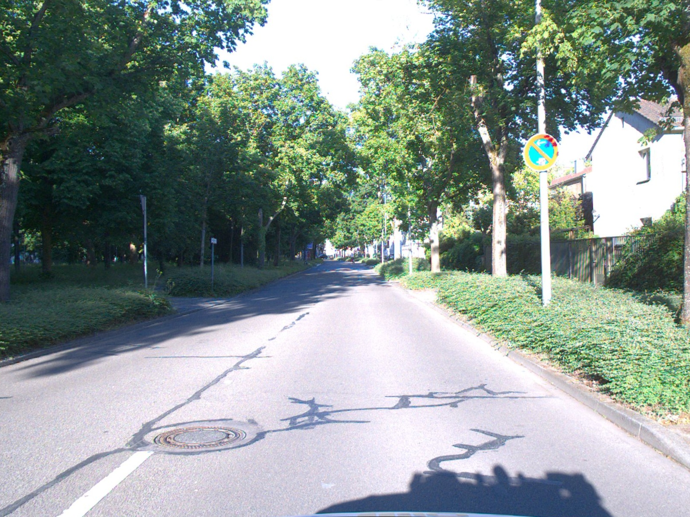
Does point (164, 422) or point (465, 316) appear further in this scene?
point (465, 316)

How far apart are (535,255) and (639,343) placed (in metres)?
23.3

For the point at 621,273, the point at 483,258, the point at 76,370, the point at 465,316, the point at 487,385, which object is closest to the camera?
the point at 487,385

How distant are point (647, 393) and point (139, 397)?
536 cm

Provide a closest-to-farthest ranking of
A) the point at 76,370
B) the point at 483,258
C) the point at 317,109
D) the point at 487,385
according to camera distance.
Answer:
the point at 487,385, the point at 76,370, the point at 483,258, the point at 317,109

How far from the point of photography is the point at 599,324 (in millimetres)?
8276

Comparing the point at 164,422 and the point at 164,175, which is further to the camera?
the point at 164,175

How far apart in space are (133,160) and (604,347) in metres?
25.9

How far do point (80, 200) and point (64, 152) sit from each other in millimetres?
2062

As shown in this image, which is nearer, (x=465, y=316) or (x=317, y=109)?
(x=465, y=316)

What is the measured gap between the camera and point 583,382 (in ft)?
25.6

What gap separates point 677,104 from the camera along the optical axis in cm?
895

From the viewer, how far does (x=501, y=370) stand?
917 cm

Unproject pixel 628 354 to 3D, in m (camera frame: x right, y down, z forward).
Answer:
(2.97, 0.96, 7.18)

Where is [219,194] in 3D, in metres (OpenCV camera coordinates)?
(-5.76, -2.79, 32.39)

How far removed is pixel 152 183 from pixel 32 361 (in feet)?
67.0

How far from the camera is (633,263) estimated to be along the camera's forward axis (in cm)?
1936

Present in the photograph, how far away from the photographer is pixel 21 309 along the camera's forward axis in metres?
13.7

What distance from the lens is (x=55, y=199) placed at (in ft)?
111

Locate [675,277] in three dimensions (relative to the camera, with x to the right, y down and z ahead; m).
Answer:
(8.05, 0.45, 16.60)

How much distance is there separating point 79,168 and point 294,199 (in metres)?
23.8

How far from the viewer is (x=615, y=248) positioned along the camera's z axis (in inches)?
823

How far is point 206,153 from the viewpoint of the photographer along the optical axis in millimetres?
31193
